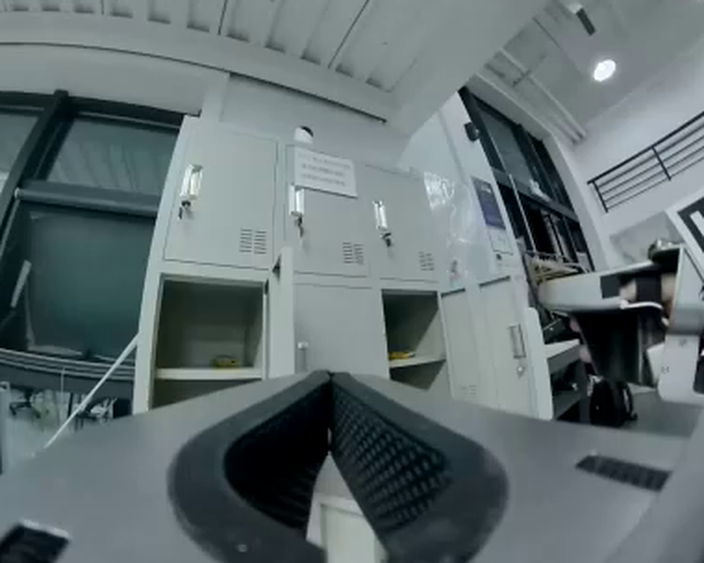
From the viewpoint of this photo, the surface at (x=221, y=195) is 25.9 inches away.
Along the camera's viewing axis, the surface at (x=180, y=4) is 35.3 inches out.
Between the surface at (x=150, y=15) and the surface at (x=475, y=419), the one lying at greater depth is the surface at (x=150, y=15).
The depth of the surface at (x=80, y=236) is 39.9 inches.
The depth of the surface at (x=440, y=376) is 38.2 inches.
